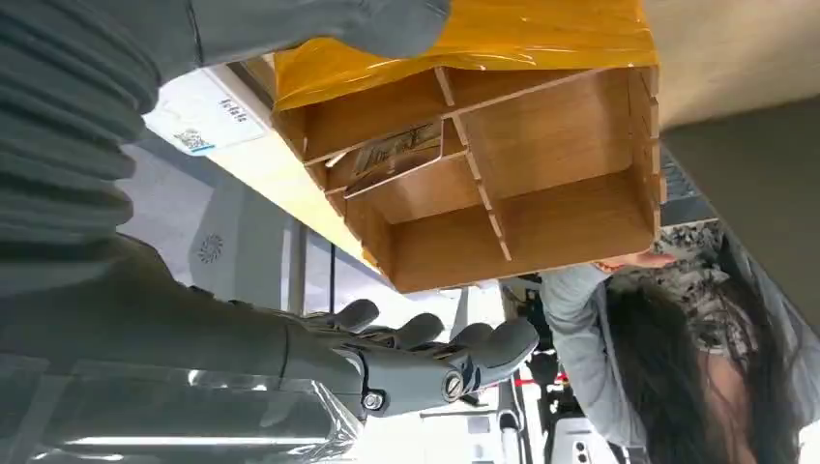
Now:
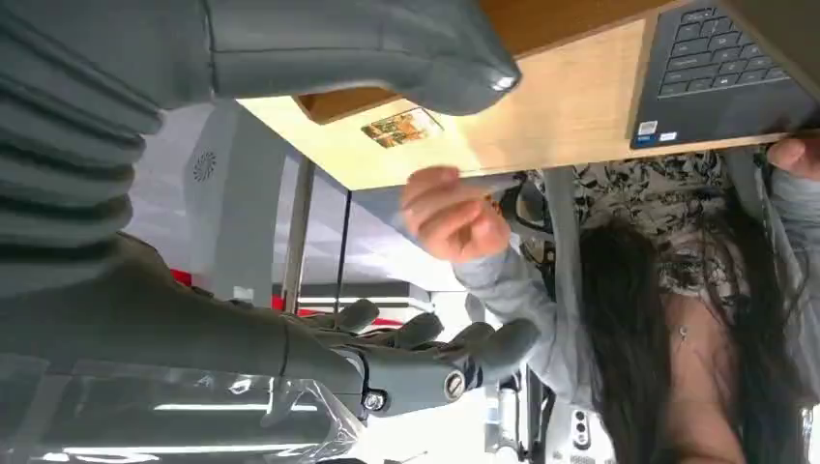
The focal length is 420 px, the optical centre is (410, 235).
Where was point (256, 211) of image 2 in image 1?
[263, 285]
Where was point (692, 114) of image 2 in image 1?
[668, 210]
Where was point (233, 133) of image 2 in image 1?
[238, 214]
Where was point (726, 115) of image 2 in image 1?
[692, 208]
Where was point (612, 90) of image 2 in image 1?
hidden
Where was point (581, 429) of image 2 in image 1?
[583, 460]
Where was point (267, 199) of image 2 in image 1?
[272, 272]
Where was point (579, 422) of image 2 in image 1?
[580, 453]
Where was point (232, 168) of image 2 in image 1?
[239, 248]
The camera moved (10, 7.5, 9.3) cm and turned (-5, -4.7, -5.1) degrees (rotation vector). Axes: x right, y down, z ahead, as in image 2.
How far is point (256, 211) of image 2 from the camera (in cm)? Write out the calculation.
Match in image 1: (263, 285)
Lens distortion: small
Corrected for the turn = (263, 285) rotated by (5, 4.7, 5.1) degrees = (299, 236)
Parallax in x = 299 - 256 = 43 px
Pixels from centre = 299 - 410 = -111 px
Depth = (focal length * move right - pixels from centre * move ahead) / parallax = (420 * 10 - (-111) * 9.3) / 43 = (4200 - (-1032.3)) / 43 = 5232.3 / 43 = 121.7 cm
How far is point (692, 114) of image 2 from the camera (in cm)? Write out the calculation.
Match in image 1: (668, 210)
Lens distortion: small
Corrected for the turn = (668, 210) rotated by (5, 4.7, 5.1) degrees = (723, 197)
Parallax in y = 197 - 114 = 83 px
Pixels from centre = 197 - 235 = -38 px
Depth = (focal length * move down - pixels from centre * move ahead) / parallax = (420 * 7.5 - (-38) * 9.3) / 83 = (3150 - (-353.4)) / 83 = 3503.4 / 83 = 42.2 cm
